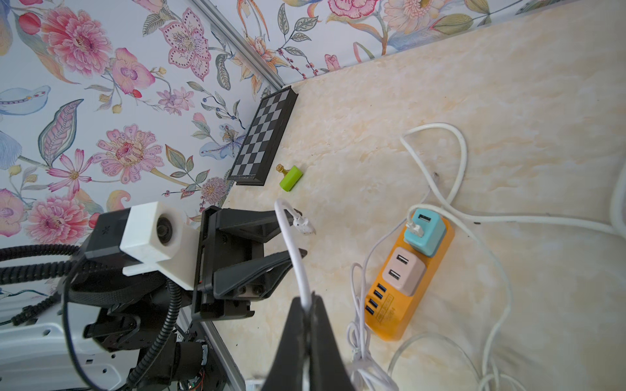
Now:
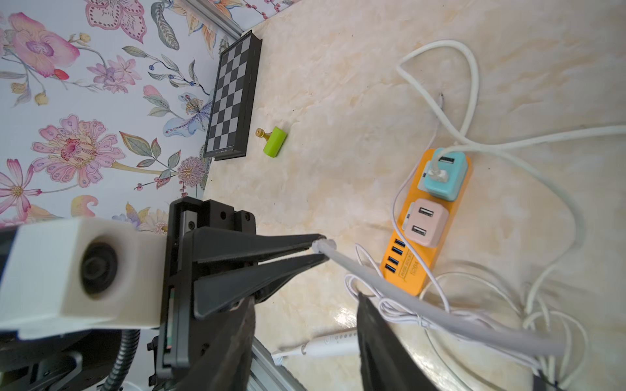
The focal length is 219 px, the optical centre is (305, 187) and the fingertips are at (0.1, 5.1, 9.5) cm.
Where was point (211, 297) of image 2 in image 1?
[225, 282]
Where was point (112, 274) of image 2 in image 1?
[169, 236]
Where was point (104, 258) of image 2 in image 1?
[166, 226]
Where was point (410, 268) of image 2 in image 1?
[387, 313]
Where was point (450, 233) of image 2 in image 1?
[429, 288]
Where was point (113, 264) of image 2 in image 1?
[170, 231]
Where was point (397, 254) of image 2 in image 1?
[378, 298]
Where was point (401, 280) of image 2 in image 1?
[377, 322]
